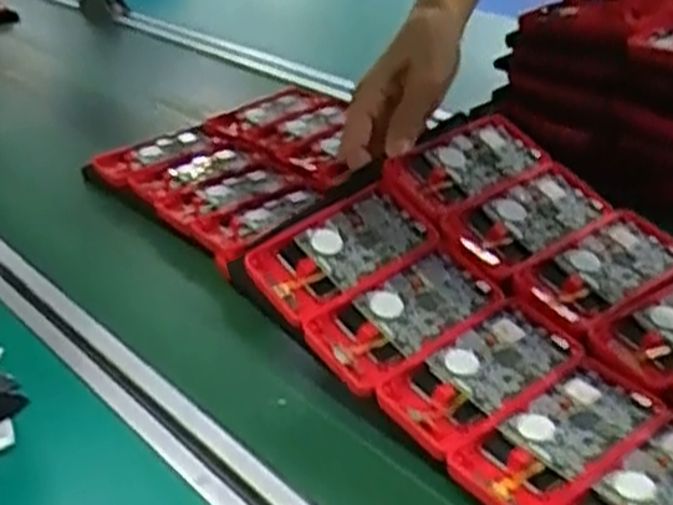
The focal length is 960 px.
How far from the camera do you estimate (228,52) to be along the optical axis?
1.735 m

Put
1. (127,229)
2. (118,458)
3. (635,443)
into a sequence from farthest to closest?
1. (127,229)
2. (118,458)
3. (635,443)

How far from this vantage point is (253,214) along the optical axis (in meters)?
0.858

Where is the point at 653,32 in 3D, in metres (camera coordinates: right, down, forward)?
(0.271, -0.188, 0.821)

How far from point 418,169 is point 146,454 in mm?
291

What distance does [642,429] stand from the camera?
0.540 m

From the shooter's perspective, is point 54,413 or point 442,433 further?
point 54,413

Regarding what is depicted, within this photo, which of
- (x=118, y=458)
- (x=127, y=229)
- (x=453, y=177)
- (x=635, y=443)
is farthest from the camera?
(x=127, y=229)

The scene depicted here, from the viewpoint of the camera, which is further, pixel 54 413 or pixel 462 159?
pixel 462 159

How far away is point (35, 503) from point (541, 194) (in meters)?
0.414

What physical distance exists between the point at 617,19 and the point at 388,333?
0.441 metres

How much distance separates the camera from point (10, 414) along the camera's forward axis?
65.4 cm

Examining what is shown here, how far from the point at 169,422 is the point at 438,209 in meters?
0.240

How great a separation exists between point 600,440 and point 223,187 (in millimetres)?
505

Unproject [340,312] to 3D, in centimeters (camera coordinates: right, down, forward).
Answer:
(0.2, 3.9, 62.4)

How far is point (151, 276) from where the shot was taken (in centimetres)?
100.8

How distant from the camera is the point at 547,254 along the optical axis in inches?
26.52

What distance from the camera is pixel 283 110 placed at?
1109mm

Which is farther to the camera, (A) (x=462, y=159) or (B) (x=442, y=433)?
(A) (x=462, y=159)

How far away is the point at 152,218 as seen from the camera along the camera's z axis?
922 mm

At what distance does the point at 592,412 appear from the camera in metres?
0.563

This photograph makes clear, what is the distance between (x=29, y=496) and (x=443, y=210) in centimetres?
33.7

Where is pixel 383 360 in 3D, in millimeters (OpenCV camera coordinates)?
(29, 67, 597)
